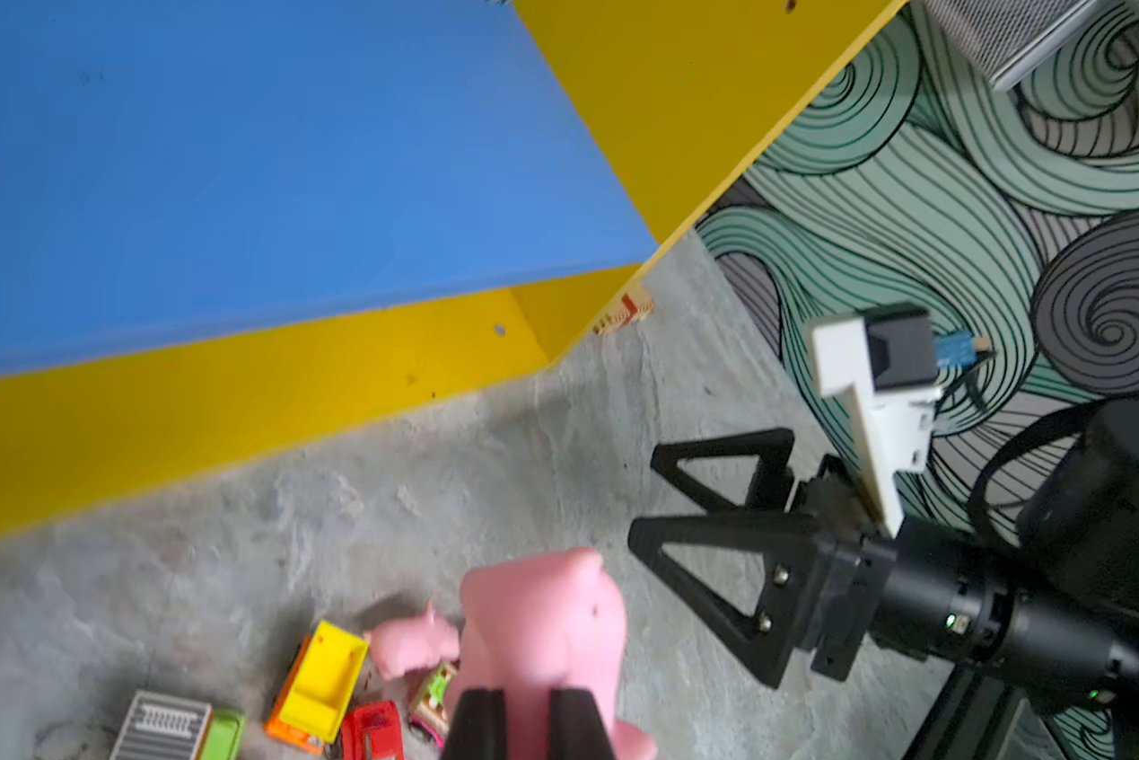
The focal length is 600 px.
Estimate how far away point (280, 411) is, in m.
0.345
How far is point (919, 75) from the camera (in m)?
0.558
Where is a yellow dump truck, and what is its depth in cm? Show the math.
Location: (324, 675)
Edges: (288, 675), (349, 702)
Apparent size = sqrt((349 - 288)**2 + (702 - 675)**2) = 67 px
True size ~ 3.0 cm
Depth = focal length * true size / apparent size = 600 * 3.0 / 67 = 26.9 cm
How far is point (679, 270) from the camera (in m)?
0.634
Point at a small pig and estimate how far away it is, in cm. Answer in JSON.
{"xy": [414, 641], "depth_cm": 30.5}
